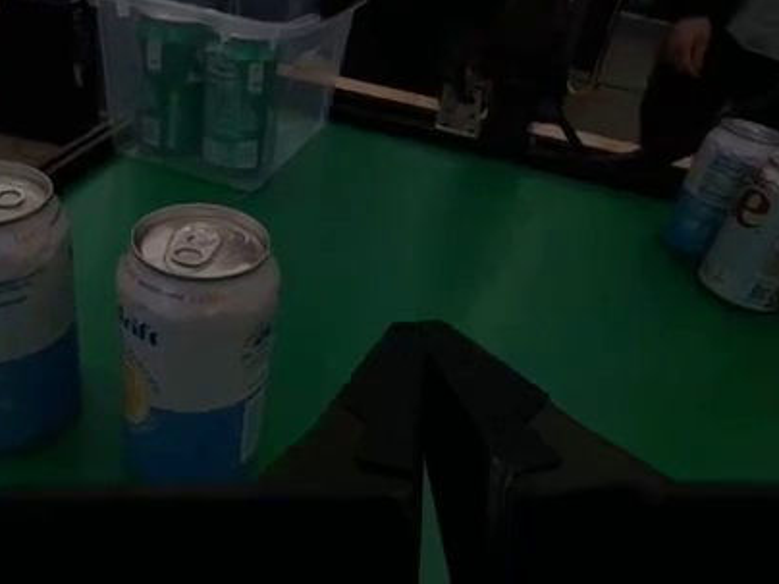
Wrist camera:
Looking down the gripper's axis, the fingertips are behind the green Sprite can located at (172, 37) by 16.3 inches.
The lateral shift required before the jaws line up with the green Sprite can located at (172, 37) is 6.1 inches to the left.
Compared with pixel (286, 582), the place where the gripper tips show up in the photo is higher.
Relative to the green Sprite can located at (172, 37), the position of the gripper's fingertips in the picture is lower.
